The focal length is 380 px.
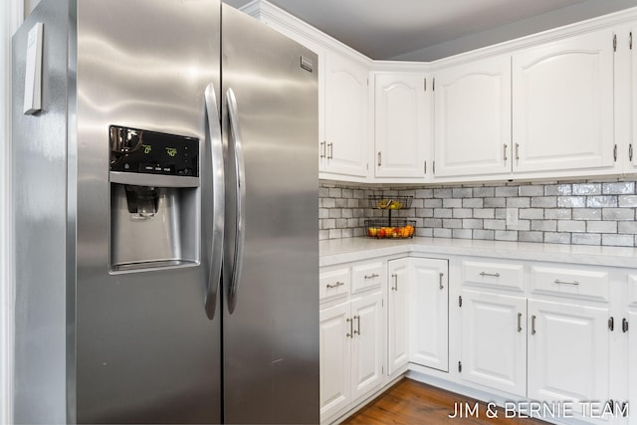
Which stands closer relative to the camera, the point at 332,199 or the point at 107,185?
the point at 107,185

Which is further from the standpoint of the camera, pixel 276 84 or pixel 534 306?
pixel 534 306

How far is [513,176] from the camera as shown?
2.43 m

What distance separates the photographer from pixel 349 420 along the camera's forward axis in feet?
6.95

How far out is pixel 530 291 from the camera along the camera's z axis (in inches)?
83.0

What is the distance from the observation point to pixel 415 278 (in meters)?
2.52

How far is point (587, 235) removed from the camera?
242 centimetres

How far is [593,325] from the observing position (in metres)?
1.92

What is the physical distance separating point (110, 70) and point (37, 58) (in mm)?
293

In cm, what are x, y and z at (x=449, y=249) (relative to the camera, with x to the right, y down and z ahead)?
(81, 23, 237)

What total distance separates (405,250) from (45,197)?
6.52 ft

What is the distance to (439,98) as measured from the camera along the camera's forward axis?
2.73 meters

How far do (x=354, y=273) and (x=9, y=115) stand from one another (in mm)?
1623

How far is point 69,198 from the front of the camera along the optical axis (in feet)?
2.78

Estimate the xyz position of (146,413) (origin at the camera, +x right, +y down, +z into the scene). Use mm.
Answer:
(-427, 500, 953)

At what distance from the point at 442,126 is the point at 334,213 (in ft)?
3.25

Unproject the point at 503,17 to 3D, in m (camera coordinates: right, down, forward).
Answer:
(1.26, -1.34, 2.62)

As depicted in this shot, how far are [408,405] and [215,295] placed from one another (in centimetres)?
171

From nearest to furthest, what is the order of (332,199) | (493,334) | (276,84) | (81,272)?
(81,272)
(276,84)
(493,334)
(332,199)

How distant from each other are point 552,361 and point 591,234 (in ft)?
2.91

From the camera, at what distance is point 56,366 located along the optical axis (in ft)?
2.99

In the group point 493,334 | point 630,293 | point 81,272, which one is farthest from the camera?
point 493,334
